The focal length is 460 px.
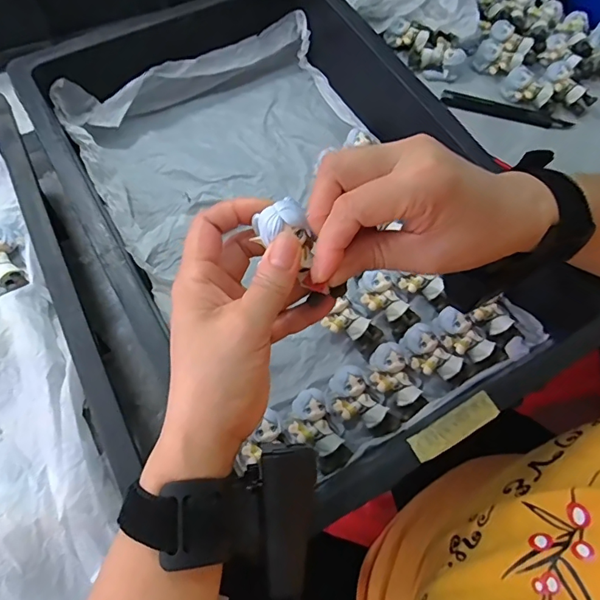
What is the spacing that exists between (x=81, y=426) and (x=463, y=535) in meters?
0.271

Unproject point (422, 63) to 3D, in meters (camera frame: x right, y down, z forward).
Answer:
(0.141, -0.274, 0.548)

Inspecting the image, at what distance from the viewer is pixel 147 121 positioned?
1.609 ft

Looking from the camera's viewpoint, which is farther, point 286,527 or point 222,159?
point 222,159

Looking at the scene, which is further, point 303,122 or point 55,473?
point 303,122

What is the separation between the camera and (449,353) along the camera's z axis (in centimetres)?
38.4

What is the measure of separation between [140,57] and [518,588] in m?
0.513

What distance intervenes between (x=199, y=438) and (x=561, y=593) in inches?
8.26

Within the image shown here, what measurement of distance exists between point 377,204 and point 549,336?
25.3 centimetres

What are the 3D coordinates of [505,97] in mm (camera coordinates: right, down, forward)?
(231, -227, 533)

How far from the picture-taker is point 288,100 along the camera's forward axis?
52.0cm

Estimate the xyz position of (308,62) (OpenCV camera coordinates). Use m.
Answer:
(0.008, -0.268, 0.528)

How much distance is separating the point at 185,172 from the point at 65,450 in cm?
28.5

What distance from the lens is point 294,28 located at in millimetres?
508

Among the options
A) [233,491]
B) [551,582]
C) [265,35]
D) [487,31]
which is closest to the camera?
[233,491]

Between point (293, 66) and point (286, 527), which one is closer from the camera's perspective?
point (286, 527)

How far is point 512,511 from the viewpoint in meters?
0.297

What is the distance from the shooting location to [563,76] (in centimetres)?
52.2

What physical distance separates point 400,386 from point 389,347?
0.033m

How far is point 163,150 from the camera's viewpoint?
1.544 ft

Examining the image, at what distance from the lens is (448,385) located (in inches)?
15.43

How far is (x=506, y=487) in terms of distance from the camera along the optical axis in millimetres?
330

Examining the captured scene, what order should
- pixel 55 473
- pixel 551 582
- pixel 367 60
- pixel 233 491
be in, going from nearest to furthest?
pixel 233 491
pixel 551 582
pixel 55 473
pixel 367 60
